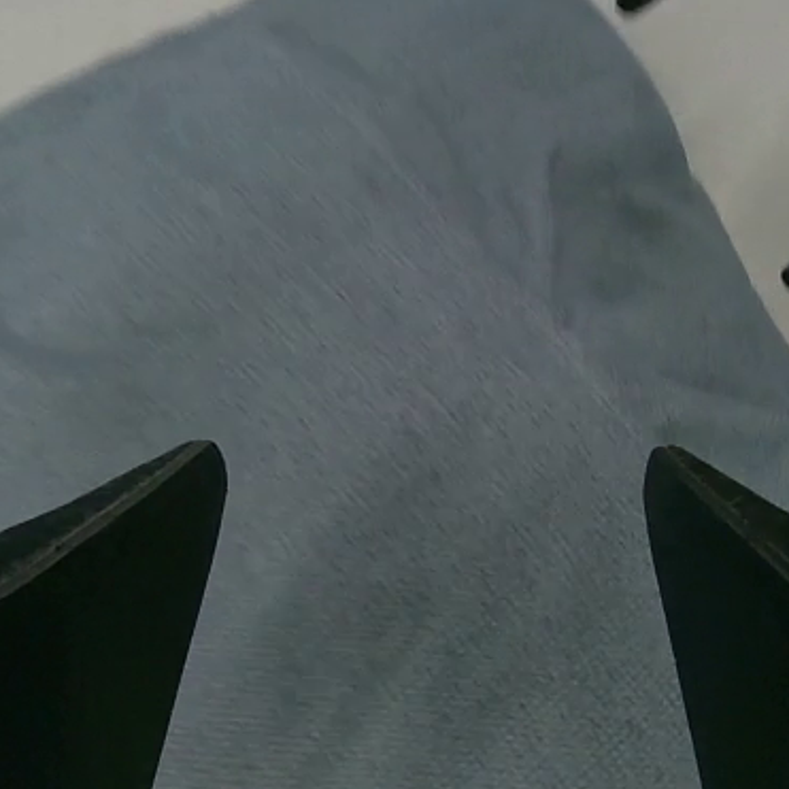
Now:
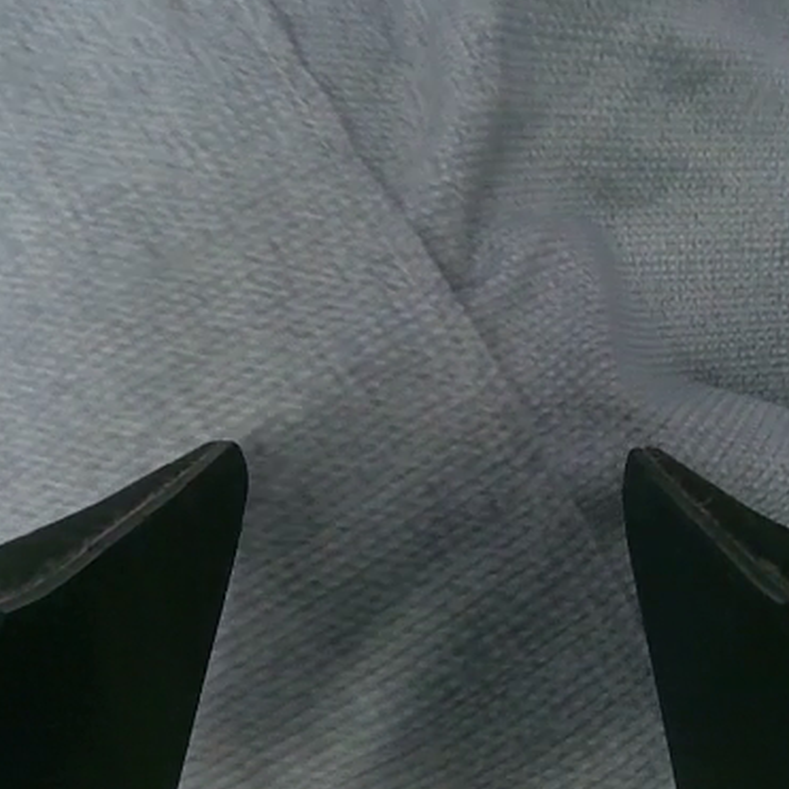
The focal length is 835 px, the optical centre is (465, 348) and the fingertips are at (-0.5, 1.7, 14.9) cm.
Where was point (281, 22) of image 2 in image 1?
[429, 189]
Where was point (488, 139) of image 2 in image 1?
[553, 249]
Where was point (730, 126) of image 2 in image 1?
[663, 249]
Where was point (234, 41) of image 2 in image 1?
[410, 200]
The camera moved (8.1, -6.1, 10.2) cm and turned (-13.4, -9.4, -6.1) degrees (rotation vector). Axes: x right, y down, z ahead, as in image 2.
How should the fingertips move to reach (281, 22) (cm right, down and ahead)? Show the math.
Match in image 1: (429, 189)
Lens distortion: small
Corrected for the turn = (429, 189) rotated by (13.4, 9.4, 6.1) degrees = (599, -25)
Disparity in x = 599 - 281 = 318 px
Pixels from centre = 599 - 465 = 134 px
Depth = (focal length × move right - pixels from centre × move ahead) / disparity = (835 × 8.1 - 134 × 10.2) / 318 = (6763.5 - 1366.8) / 318 = 5396.7 / 318 = 17.0 cm
Right of the camera = (x - centre x) × depth / focal length = (281 - 465) × 17.0 / 835 = -3.7 cm
Down from the camera = (y - centre y) × depth / focal length = (22 - 348) × 17.0 / 835 = -6.6 cm
From the fingertips = (right, down, depth) - fingertips = (-3.7, -6.6, 17.0) - (-0.5, 1.7, 14.9) = (-3.2, -8.3, 2.1) cm
Between the fingers? no
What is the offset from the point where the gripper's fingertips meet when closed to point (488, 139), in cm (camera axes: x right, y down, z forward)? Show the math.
Match in image 1: (553, 249)
Lens distortion: small
Corrected for the turn = (553, 249) rotated by (13.4, 9.4, 6.1) degrees = (727, 53)
Disparity in x = 727 - 488 = 239 px
Pixels from centre = 727 - 465 = 262 px
Depth = (focal length × move right - pixels from centre × move ahead) / disparity = (835 × 8.1 - 262 × 10.2) / 239 = (6763.5 - 2672.4) / 239 = 4091.1 / 239 = 17.1 cm
Right of the camera = (x - centre x) × depth / focal length = (488 - 465) × 17.1 / 835 = 0.5 cm
Down from the camera = (y - centre y) × depth / focal length = (139 - 348) × 17.1 / 835 = -4.3 cm
From the fingertips = (right, down, depth) - fingertips = (0.5, -4.3, 17.1) - (-0.5, 1.7, 14.9) = (1.0, -6.0, 2.2) cm
Between the fingers? no
